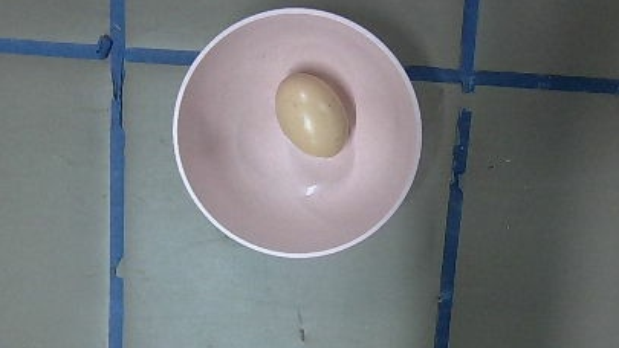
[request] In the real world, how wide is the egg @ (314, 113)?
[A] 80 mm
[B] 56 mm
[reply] B
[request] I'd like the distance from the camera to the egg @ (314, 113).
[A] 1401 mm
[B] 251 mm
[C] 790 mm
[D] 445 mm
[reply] D
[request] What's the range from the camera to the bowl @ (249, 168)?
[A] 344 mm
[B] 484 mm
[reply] B
